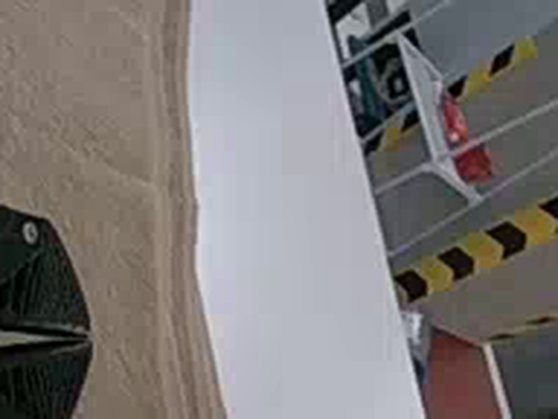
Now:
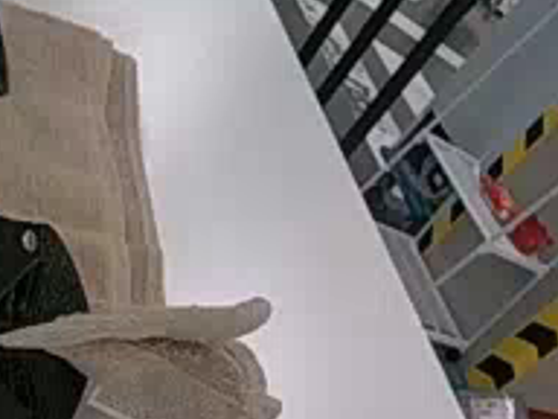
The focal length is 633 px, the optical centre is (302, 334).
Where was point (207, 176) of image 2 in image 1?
[219, 55]
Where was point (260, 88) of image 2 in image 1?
out of view
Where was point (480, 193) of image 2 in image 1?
[437, 110]
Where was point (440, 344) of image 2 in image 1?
hidden
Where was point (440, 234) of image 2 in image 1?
[388, 140]
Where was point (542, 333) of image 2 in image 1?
[461, 258]
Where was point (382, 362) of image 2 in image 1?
[348, 268]
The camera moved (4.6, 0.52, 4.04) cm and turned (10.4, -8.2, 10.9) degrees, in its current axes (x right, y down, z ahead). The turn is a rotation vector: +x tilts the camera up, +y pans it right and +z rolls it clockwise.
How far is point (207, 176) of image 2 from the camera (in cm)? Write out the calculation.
Match in image 1: (219, 55)
Lens distortion: small
Corrected for the turn = (219, 55) rotated by (-10.4, 8.2, -10.9) degrees = (275, 196)
Disparity in x = 275 − 207 = 68 px
Pixels from centre = 275 − 302 = -27 px
Depth = (focal length × move right − pixels from centre × move ahead) / disparity = (633 × 4.6 − (-27) × 4.04) / 68 = (2911.8 − (-109.08)) / 68 = 3020.88 / 68 = 44.4 cm
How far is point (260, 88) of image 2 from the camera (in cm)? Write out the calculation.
Match in image 1: out of view, so can't triangulate
Depth ≈ 60.0 cm
